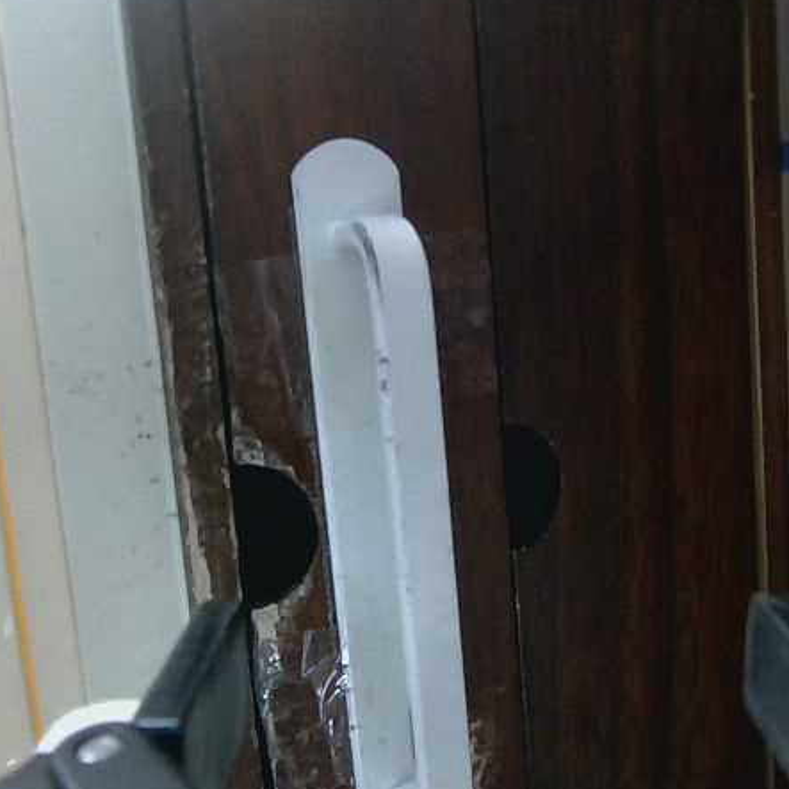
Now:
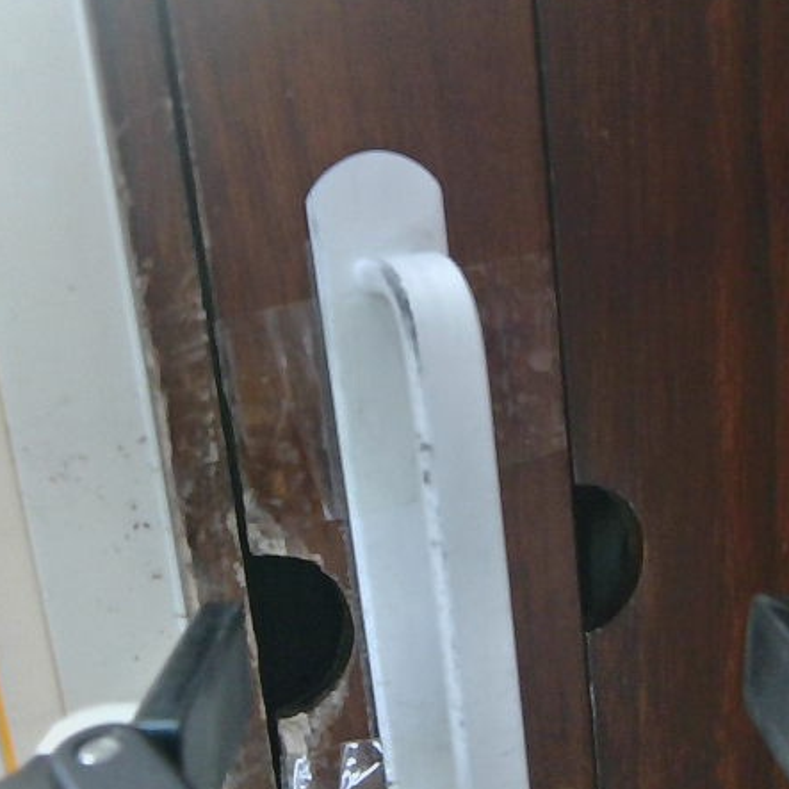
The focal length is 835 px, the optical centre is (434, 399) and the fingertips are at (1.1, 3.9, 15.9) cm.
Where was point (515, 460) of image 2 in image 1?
[455, 398]
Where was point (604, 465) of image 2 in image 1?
[529, 409]
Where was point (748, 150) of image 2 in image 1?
[647, 159]
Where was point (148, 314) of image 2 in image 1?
[161, 257]
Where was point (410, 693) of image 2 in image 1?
[364, 588]
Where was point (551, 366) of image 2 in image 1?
[485, 321]
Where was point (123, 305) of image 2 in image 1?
[139, 250]
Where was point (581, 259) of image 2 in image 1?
[511, 237]
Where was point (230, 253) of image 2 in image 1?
[229, 213]
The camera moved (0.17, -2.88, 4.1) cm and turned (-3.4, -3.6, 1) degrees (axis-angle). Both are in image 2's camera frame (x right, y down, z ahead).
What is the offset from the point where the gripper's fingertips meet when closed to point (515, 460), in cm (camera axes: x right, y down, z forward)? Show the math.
In image 1: (455, 398)
Lens distortion: small
Corrected for the turn = (455, 398) rotated by (3.4, 3.6, -1) degrees = (507, 347)
Parallax in y = 347 - 460 = -113 px
Pixels from centre = 347 - 399 = -52 px
Depth = (focal length · move down - pixels from centre · move ahead) / parallax = (835 · (-2.88) - (-52) · 4.1) / (-113) = (-2404.8 - (-213.2)) / (-113) = -2191.6 / (-113) = 19.4 cm
Right of the camera = (x - centre x) · depth / focal length = (515 - 434) · 19.4 / 835 = 1.9 cm
Down from the camera = (y - centre y) · depth / focal length = (460 - 399) · 19.4 / 835 = 1.4 cm
Offset = (right, down, depth) - fingertips = (1.9, 1.4, 19.4) - (1.1, 3.9, 15.9) = (0.8, -2.5, 3.5) cm
Between the fingers? no
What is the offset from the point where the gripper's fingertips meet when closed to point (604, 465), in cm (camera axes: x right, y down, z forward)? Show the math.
In image 1: (529, 409)
Lens distortion: small
Corrected for the turn = (529, 409) rotated by (3.4, 3.6, -1) degrees = (582, 357)
Parallax in y = 357 - 465 = -108 px
Pixels from centre = 357 - 399 = -42 px
Depth = (focal length · move down - pixels from centre · move ahead) / parallax = (835 · (-2.88) - (-42) · 4.1) / (-108) = (-2404.8 - (-172.2)) / (-108) = -2232.6 / (-108) = 20.7 cm
Right of the camera = (x - centre x) · depth / focal length = (604 - 434) · 20.7 / 835 = 4.2 cm
Down from the camera = (y - centre y) · depth / focal length = (465 - 399) · 20.7 / 835 = 1.6 cm
Offset = (right, down, depth) - fingertips = (4.2, 1.6, 20.7) - (1.1, 3.9, 15.9) = (3.1, -2.3, 4.8) cm
Between the fingers? no
